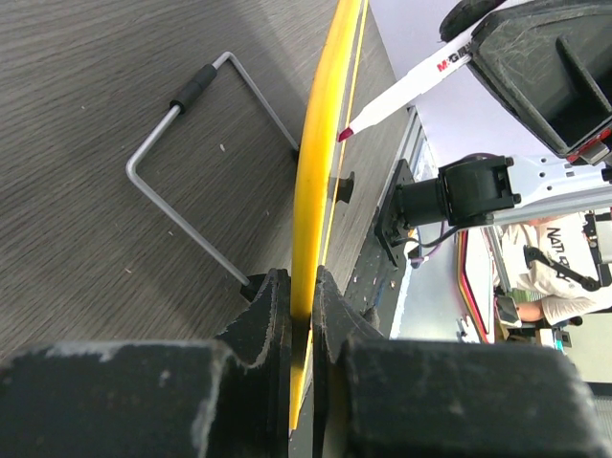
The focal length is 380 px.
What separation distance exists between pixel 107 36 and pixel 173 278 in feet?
0.46

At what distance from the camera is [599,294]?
1.38 metres

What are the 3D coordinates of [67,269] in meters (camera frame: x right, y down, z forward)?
(-0.108, 0.018, 0.168)

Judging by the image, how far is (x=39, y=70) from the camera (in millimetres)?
174

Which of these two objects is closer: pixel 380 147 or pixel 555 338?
pixel 380 147

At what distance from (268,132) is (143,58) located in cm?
11.9

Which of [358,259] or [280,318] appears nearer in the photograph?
[280,318]

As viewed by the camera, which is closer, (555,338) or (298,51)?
(298,51)

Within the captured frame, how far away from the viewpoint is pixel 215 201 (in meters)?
0.25

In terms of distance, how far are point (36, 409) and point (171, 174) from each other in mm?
212

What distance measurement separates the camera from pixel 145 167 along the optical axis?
0.21m

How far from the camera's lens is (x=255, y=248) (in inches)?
11.01

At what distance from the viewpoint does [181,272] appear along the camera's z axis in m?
0.22

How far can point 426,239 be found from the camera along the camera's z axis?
0.65 metres

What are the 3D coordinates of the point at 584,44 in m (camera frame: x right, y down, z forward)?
(0.106, -0.071, 0.142)

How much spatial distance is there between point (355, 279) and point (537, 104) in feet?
0.91

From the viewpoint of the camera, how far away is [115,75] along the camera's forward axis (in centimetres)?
20.7

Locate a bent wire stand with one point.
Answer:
[161, 202]
